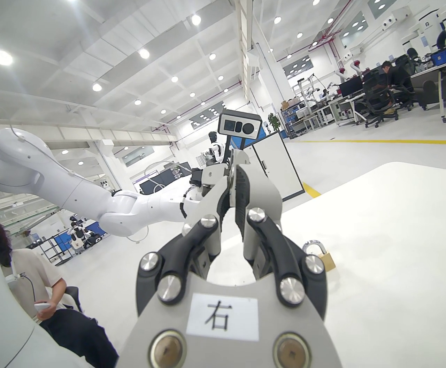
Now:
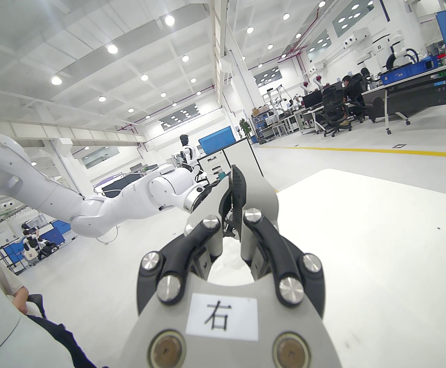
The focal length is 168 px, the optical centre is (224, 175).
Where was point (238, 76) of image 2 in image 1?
[266, 69]
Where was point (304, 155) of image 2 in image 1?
[343, 148]
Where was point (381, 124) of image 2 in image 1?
[433, 111]
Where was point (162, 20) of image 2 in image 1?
[189, 20]
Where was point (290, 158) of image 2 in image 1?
[326, 152]
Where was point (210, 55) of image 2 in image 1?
[237, 50]
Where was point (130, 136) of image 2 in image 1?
[163, 135]
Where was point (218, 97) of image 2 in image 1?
[245, 93]
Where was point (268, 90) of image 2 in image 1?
[299, 81]
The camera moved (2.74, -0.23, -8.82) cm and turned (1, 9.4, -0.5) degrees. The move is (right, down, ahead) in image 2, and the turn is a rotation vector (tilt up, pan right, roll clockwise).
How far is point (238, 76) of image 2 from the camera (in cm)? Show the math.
Same point in image 1: (266, 69)
Lens distortion: small
With the camera's turn undone = (266, 69) rotated by (-1, -9.4, 0.5) degrees = (238, 76)
Shift in x = 238 - 238 = 0 px, too small to triangulate
Estimated depth: about 468.6 cm
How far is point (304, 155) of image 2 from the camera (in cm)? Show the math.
Same point in image 1: (343, 148)
Lens distortion: small
With the camera's turn undone = (343, 148) rotated by (-1, -9.4, 0.5) degrees = (306, 154)
Shift in x = 306 - 304 = 2 px, too small to triangulate
Estimated depth: about 344.1 cm
